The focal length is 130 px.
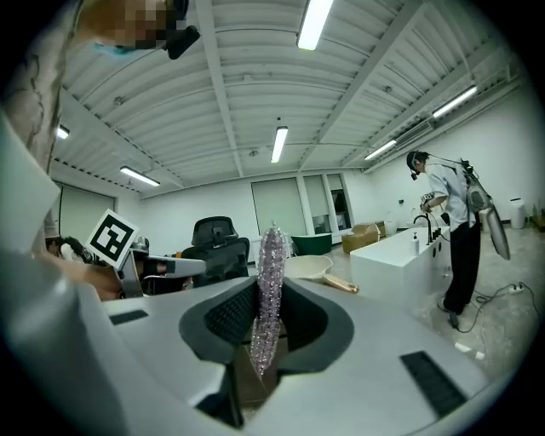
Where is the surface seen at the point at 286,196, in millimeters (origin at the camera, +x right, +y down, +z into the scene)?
(509, -601, 4115)

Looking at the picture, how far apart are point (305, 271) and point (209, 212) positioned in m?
3.586

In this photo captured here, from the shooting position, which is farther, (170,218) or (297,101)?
(170,218)

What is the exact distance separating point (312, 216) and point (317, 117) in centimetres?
290.4

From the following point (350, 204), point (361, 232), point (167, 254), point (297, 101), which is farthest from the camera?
point (350, 204)

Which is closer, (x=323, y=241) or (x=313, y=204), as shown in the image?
(x=323, y=241)

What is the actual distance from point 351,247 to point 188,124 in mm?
4100

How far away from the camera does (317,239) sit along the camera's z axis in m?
3.273

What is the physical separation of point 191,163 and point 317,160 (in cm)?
363.5

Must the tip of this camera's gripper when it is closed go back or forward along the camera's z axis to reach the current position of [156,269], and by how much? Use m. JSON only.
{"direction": "forward", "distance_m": 0.037}

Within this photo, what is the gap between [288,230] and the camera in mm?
3976

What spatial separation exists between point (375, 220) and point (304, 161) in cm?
356.4

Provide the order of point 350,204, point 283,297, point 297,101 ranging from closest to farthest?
point 283,297 → point 297,101 → point 350,204

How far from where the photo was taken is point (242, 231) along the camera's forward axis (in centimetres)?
367.5

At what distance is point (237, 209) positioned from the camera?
3750 mm

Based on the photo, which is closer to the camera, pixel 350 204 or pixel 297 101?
pixel 297 101

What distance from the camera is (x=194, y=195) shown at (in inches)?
142.61

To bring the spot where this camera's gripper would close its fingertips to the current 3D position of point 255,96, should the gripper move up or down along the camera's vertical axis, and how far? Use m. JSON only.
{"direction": "up", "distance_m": 1.740}

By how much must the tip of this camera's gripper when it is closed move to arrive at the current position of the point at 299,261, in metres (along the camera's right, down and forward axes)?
(0.173, 0.216, 0.608)

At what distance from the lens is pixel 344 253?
9.691ft

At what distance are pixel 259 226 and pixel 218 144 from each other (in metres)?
2.464

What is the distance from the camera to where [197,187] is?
367.0cm

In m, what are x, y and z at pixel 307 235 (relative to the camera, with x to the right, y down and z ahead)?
(1.181, 0.660, 3.988)

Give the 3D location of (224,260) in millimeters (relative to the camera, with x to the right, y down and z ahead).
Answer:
(-343, 335, 891)

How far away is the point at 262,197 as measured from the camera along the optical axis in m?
4.005

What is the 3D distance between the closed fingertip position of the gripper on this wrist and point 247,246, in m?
0.959

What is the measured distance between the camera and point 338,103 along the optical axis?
5.343ft
